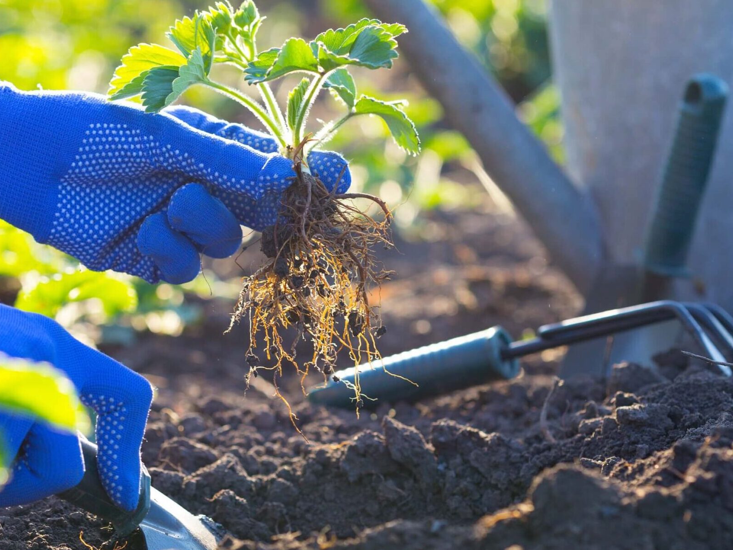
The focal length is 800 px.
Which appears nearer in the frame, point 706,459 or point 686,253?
point 706,459

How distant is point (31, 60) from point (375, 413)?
2736 mm

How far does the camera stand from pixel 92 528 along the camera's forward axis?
1.59 meters

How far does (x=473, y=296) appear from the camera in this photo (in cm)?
362

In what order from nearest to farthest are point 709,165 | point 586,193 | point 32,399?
point 32,399
point 709,165
point 586,193

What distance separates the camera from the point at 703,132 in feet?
8.08

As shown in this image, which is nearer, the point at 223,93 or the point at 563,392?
the point at 223,93

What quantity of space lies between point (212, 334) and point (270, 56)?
2006 mm

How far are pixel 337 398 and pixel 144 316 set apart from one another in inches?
50.1

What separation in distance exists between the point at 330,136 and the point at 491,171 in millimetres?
1288

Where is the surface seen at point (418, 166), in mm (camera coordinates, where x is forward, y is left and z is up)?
(5142, -335, 696)

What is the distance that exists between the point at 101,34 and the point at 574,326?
4909 millimetres

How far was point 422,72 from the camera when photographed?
2803 millimetres

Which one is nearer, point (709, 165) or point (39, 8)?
point (709, 165)

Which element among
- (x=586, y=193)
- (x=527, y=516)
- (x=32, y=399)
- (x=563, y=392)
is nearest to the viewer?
(x=32, y=399)

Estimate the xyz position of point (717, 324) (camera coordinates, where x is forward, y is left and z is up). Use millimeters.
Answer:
(2130, -929, -131)

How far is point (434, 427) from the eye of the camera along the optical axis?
1.73 meters

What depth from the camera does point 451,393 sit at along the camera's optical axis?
2247 mm

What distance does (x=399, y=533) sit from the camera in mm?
1121

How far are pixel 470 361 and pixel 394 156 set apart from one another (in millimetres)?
3088

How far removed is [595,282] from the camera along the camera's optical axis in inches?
117

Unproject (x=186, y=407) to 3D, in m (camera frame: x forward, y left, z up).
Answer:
(2.32, 0.52, -0.38)

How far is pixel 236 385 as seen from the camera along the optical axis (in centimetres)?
290
